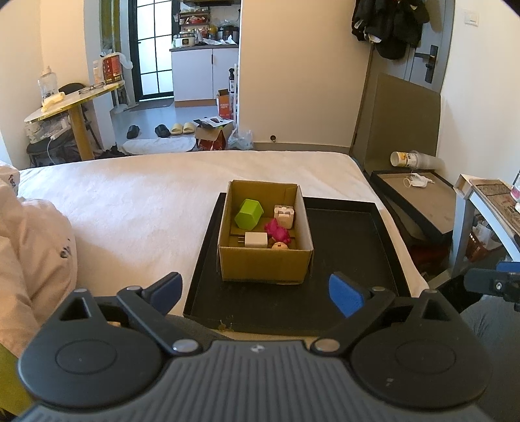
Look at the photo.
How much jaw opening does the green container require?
4.4 cm
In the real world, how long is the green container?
6.6 cm
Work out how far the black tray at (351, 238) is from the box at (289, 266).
21.7 cm
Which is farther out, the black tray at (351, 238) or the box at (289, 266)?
the black tray
